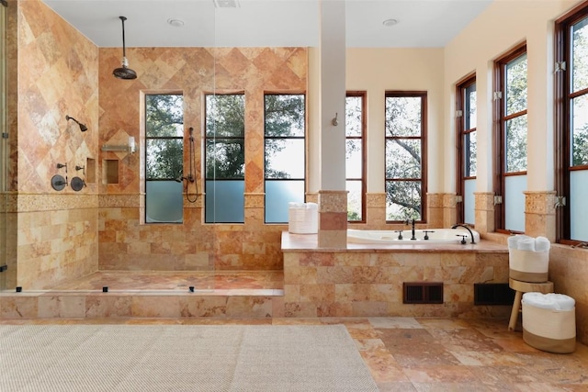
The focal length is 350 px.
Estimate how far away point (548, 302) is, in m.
2.512
